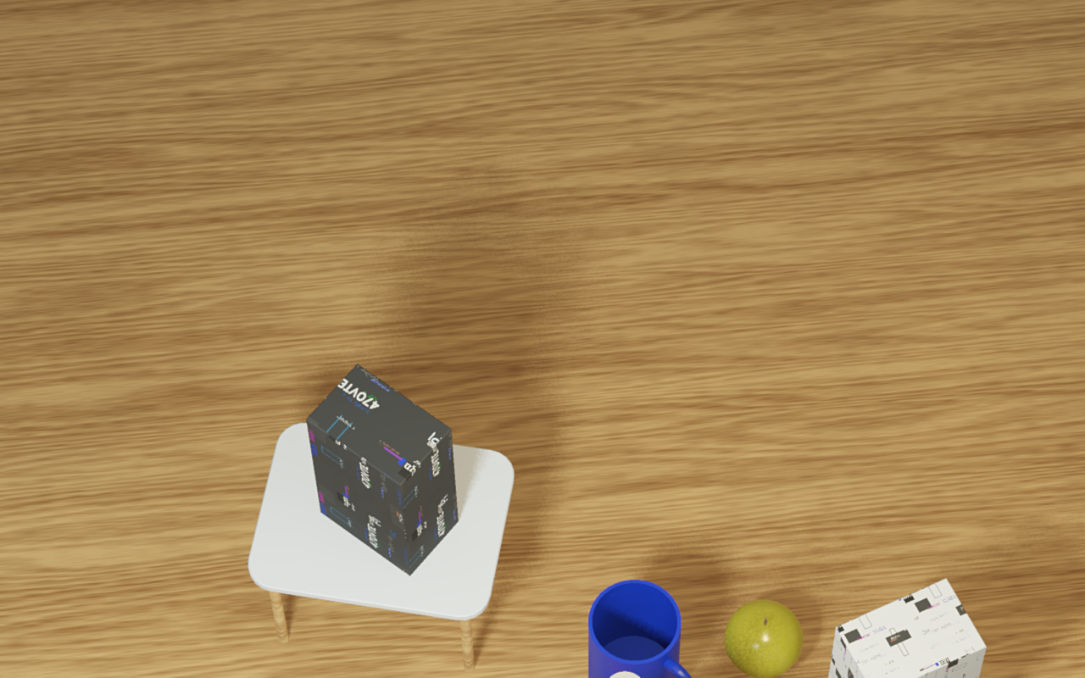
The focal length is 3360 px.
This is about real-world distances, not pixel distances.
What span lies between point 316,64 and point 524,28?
0.640 feet

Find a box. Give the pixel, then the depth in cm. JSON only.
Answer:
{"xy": [383, 469], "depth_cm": 255.8}

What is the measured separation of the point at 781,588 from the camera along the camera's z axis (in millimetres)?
2827

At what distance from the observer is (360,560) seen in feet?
8.853

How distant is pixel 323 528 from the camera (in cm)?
271.3

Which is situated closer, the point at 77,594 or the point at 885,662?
the point at 885,662

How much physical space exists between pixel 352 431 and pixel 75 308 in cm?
48.7

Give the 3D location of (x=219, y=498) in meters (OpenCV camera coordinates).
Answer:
(-0.276, 0.137, 2.875)

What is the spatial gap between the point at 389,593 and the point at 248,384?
32.5 cm

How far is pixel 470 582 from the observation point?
2687 mm

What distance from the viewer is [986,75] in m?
3.081

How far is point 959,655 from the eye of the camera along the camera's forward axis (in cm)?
261.0

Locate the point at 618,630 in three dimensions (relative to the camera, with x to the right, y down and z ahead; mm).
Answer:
(63, 242, 2788)

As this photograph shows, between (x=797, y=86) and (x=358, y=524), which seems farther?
(x=797, y=86)

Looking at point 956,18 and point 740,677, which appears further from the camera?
point 956,18

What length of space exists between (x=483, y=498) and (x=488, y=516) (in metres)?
0.017

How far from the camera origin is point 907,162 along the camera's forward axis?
3.035 metres

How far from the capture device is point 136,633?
2814 millimetres
